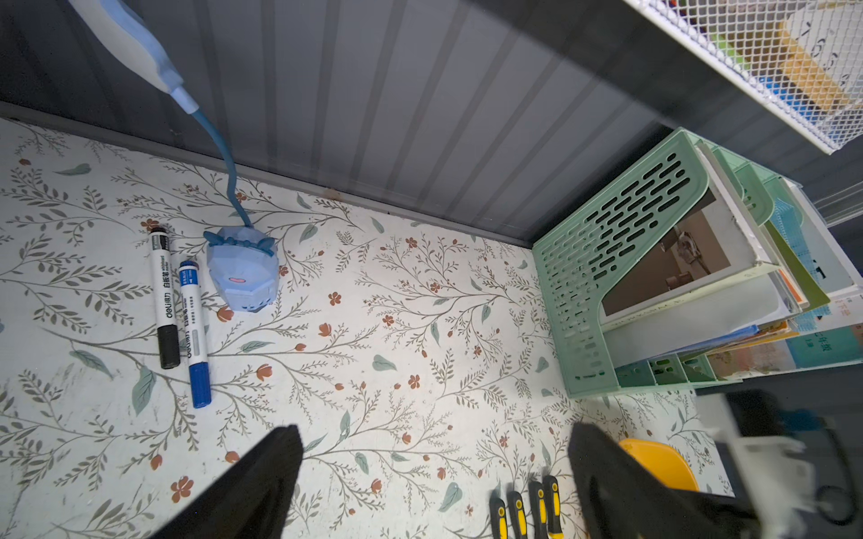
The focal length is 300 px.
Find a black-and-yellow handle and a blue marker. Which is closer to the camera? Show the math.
Black-and-yellow handle: pixel (513, 498), depth: about 36.1 cm
Blue marker: pixel (196, 337), depth: about 29.5 cm
Depths: 29.5 < 36.1
Closer: blue marker
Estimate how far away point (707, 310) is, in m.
0.344
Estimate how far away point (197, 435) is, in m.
0.278
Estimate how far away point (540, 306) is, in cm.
51.9
